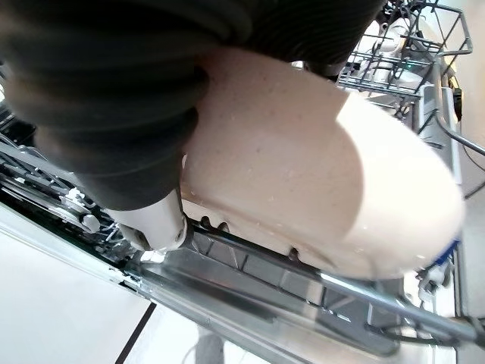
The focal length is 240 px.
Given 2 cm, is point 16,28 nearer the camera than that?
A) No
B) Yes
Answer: A)
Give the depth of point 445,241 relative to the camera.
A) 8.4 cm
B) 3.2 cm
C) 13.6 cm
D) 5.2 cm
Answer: A)
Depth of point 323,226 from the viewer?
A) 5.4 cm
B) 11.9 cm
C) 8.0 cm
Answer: C)
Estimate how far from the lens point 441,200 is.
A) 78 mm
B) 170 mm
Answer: A)
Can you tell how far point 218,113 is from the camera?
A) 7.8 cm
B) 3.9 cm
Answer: A)
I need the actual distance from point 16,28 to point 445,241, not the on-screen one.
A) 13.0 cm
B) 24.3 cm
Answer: A)
